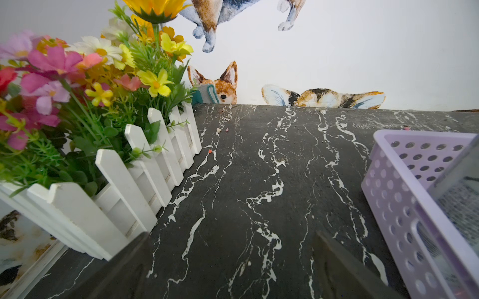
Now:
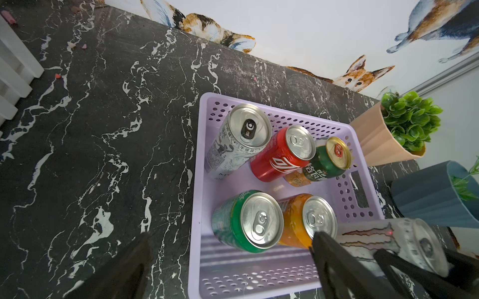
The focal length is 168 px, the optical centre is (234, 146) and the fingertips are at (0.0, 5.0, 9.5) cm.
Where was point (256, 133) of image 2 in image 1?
out of view
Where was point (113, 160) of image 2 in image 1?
[261, 229]
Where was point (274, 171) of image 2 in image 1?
out of view
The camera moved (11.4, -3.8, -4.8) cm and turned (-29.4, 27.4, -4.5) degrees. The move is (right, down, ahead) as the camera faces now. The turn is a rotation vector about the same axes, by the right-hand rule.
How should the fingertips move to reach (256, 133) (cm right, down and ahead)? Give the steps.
Match in image 1: out of view, so can't triangulate
Depth by eye ≈ 19.3 cm
Right of the camera ≈ 2.5 cm
Down from the camera ≈ -1.3 cm
Offset = (right, down, depth) - fingertips = (2.5, -1.3, 19.3) - (0.0, 5.0, 9.5) = (2.5, -6.3, 9.8) cm
Would closing now pinch that exact spot? no
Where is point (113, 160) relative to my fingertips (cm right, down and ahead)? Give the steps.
Match in image 1: (261, 229)
Lens distortion: small
Without the rotation = (261, 229) rotated by (29.4, -27.4, 4.5) degrees = (175, 135)
Disparity in x = 175 - 113 = 62 px
Pixels from centre = 175 - 234 = -59 px
Depth = (focal length · move right - pixels from centre · move ahead) / disparity = (168 · 11.4 - (-59) · (-4.8)) / 62 = (1915.2 - 283.2) / 62 = 1632 / 62 = 26.3 cm
Right of the camera = (x - centre x) · depth / focal length = (113 - 234) · 26.3 / 168 = -18.9 cm
Down from the camera = (y - centre y) · depth / focal length = (160 - 146) · 26.3 / 168 = 2.2 cm
Offset = (right, down, depth) - fingertips = (-18.9, 2.2, 26.3) - (0.0, 5.0, 9.5) = (-18.9, -2.8, 16.8) cm
Would closing now pinch that exact spot? no
